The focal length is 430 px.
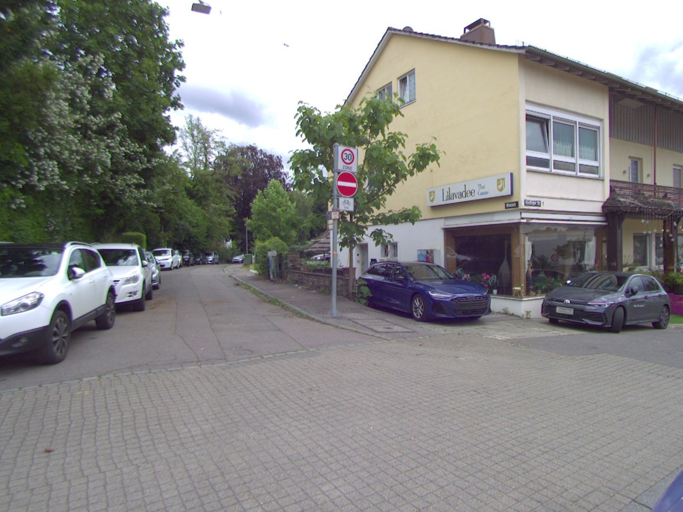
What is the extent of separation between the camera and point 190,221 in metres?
44.1

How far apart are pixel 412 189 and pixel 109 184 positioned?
9989 mm

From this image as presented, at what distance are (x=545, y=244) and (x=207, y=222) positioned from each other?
43807 millimetres

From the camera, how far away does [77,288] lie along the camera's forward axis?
6.54m

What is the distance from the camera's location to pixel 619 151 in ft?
55.7

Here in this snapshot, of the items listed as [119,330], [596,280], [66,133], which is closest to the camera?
[119,330]

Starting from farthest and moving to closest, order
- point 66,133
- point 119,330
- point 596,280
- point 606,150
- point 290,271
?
point 290,271 → point 606,150 → point 596,280 → point 66,133 → point 119,330

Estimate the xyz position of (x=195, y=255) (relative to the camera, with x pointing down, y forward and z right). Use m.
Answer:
(-0.04, 50.91, -16.98)

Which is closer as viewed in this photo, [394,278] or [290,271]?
[394,278]

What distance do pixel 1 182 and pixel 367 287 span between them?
903cm

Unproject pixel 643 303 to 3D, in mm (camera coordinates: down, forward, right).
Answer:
(1160, 10819, 7619)

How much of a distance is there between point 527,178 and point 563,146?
2.26m

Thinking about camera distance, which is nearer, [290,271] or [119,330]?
[119,330]

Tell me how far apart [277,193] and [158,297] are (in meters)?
32.5

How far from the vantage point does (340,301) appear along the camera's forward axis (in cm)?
1232

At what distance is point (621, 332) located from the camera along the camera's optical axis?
9905 millimetres

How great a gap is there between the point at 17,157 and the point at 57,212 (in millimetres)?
2516

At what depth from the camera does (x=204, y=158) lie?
55742 millimetres

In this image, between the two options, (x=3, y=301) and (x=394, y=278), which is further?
(x=394, y=278)

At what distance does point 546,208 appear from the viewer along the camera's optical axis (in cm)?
1254

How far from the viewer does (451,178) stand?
14.2m

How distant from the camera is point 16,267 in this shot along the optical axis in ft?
23.7

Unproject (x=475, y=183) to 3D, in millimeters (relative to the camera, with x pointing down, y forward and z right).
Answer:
(-2126, 13131, 4070)
